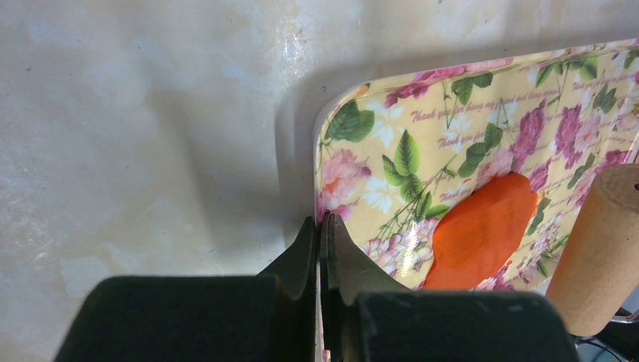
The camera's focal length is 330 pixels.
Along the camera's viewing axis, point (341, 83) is 12.8 cm out.
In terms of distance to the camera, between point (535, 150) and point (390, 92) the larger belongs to point (535, 150).
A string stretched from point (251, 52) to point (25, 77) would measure 6.0 cm.
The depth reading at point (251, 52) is 10.7 cm.
